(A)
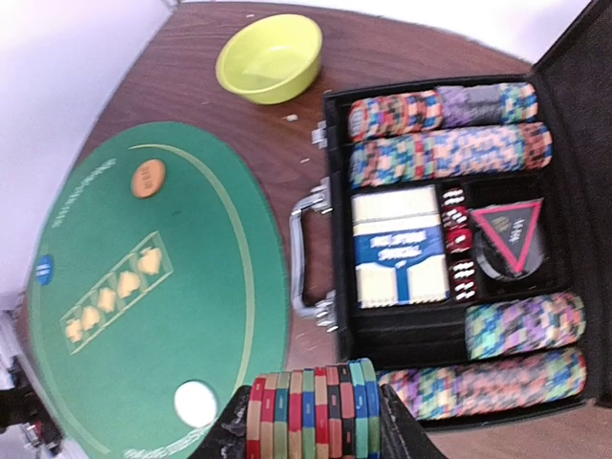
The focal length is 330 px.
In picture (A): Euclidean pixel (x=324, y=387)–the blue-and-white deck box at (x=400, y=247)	17.6 centimeters
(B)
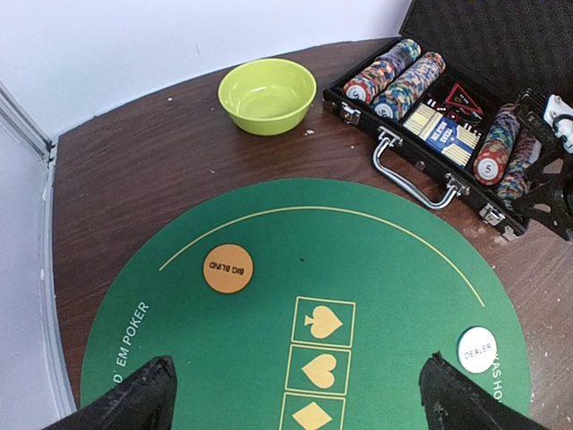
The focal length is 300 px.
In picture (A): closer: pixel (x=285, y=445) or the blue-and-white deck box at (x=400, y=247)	pixel (x=285, y=445)
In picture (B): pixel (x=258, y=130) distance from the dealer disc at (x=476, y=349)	33.3 centimeters
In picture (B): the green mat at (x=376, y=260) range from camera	29.1 centimeters
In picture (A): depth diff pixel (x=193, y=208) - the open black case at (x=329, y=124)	5.8 centimeters
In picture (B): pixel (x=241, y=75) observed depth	34.5 centimeters
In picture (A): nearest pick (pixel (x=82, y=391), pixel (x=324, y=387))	pixel (x=324, y=387)
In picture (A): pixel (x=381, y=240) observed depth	24.7 centimeters
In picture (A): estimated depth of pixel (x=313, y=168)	30.9 centimeters
